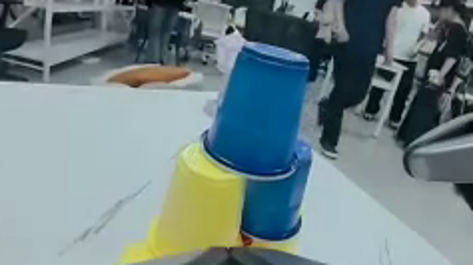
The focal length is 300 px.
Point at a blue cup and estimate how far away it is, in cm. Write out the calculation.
Position in the image: (254, 130)
Edges: (244, 171), (272, 47)
Size in pixels = √((272 - 244)² + (171 - 47)²) = 127 px
Real size ≈ 8.0 cm
Depth = focal length · real size / size in pixels = 300 · 8.0 / 127 = 18.9 cm
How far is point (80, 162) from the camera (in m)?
0.406
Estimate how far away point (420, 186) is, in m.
2.160
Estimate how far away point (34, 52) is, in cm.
258.8
